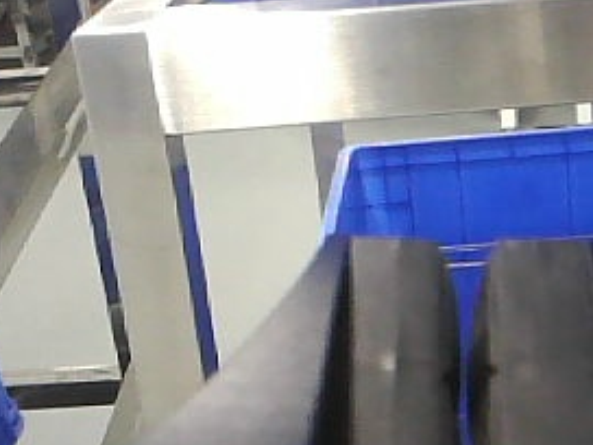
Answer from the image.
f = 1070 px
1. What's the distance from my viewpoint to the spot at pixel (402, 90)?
Estimated at 54.0cm.
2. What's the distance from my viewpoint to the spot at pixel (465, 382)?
Estimated at 10.1cm.
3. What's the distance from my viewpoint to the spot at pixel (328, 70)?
Estimated at 53.8cm.
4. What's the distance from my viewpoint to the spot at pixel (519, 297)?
Estimated at 10.3cm.
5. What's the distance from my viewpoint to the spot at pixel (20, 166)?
Estimated at 104.9cm.
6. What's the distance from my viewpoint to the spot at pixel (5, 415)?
Estimated at 131.2cm.
